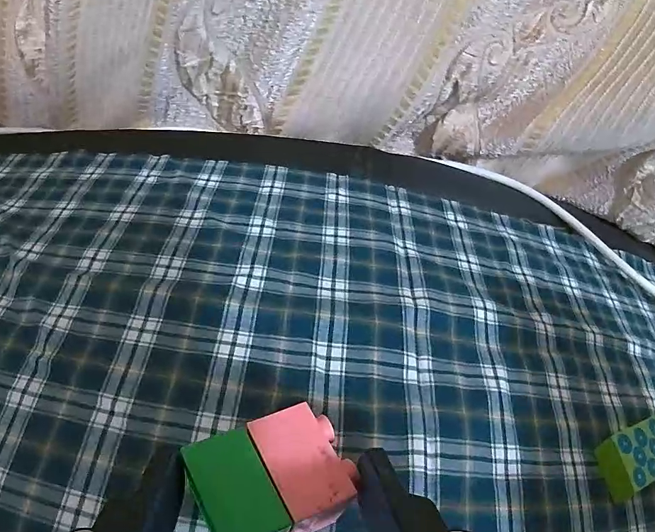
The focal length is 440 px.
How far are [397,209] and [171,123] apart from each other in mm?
173

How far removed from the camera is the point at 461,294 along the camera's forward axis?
21.2cm

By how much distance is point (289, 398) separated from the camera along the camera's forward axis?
0.154 m

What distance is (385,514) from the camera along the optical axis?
8.2cm

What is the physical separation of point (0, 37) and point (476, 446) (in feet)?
1.298

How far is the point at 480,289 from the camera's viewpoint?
22.3 centimetres

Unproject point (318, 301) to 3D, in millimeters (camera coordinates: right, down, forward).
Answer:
(-4, 16, 193)

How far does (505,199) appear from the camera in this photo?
0.300m

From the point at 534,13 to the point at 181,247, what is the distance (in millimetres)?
253

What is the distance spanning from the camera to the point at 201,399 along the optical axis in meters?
0.147

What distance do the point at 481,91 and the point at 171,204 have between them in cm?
20.7

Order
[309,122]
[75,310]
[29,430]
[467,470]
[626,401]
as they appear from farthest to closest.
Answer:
[309,122] > [626,401] > [75,310] > [467,470] > [29,430]

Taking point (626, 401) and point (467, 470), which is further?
point (626, 401)

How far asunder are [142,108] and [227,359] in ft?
0.708

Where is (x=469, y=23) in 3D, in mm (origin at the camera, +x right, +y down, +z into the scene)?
(90, -151, 230)

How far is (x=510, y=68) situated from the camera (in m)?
0.245

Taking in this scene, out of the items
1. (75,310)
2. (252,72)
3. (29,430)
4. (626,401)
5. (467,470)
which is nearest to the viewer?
(29,430)

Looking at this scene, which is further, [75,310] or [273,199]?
[273,199]

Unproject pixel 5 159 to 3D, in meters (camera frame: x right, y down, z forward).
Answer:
(-0.225, -0.089, 0.247)

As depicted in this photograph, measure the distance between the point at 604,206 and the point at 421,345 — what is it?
22.8cm

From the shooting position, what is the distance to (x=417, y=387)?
168 millimetres

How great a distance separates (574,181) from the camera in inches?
11.72
